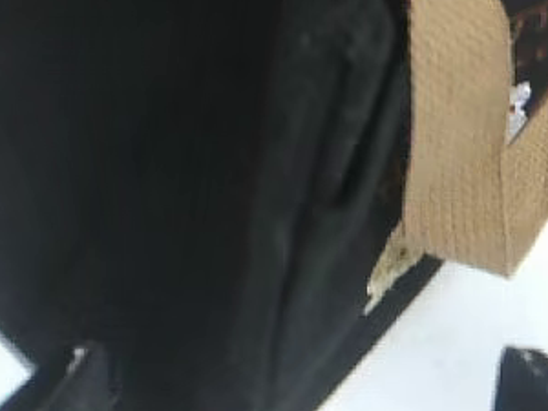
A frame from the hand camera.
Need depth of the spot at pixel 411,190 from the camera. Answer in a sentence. The spot at pixel 411,190 lies at roughly 8.4 inches from the camera.
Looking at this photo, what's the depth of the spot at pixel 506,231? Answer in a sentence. The camera is separated from the spot at pixel 506,231 by 9.4 inches.
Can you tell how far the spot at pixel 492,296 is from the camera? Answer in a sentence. The spot at pixel 492,296 is at a depth of 12.8 inches.
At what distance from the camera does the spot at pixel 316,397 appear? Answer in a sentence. From where the picture was taken, the spot at pixel 316,397 is about 11.2 inches away.
